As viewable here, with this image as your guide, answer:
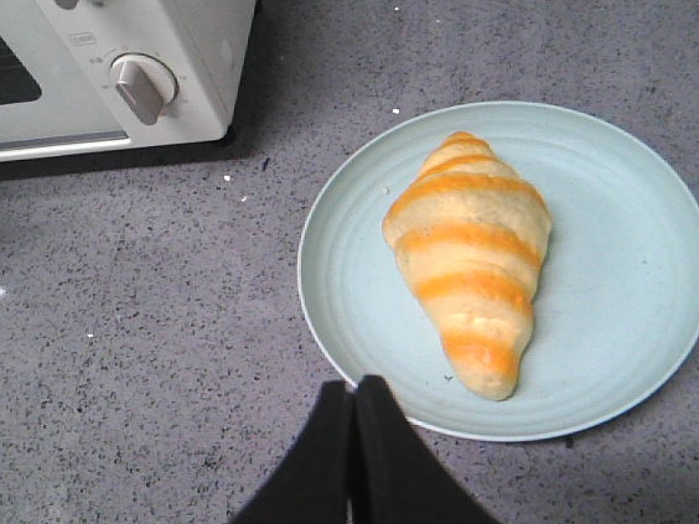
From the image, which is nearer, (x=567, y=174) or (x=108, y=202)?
(x=567, y=174)

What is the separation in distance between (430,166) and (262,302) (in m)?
0.119

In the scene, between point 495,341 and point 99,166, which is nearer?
point 495,341

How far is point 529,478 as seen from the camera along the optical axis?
0.870 feet

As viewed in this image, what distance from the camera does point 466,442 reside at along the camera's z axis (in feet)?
0.912

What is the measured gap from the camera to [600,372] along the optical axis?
0.279 metres

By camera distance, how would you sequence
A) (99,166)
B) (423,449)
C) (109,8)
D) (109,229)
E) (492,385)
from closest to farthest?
1. (423,449)
2. (492,385)
3. (109,8)
4. (109,229)
5. (99,166)

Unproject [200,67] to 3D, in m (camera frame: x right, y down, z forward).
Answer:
(-0.082, -0.107, 0.337)

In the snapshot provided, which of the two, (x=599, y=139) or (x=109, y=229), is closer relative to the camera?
(x=599, y=139)

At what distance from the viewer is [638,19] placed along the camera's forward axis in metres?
0.409

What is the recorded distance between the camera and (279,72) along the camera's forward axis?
0.445 meters

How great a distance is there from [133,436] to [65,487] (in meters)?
0.038

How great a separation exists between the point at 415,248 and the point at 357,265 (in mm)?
49

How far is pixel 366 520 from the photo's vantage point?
0.280 feet

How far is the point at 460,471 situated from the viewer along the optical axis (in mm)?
272

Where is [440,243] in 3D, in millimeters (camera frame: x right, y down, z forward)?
(43, -9, 288)

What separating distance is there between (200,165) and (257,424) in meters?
0.187

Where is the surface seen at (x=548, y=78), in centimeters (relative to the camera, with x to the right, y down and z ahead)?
(12.8, -11.8, 39.4)

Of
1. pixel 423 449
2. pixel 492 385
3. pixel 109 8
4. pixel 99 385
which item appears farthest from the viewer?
pixel 99 385

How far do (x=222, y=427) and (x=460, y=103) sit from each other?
0.247m

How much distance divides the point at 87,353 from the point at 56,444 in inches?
1.96

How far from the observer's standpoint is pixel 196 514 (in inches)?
11.13

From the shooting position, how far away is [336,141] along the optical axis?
1.305 ft
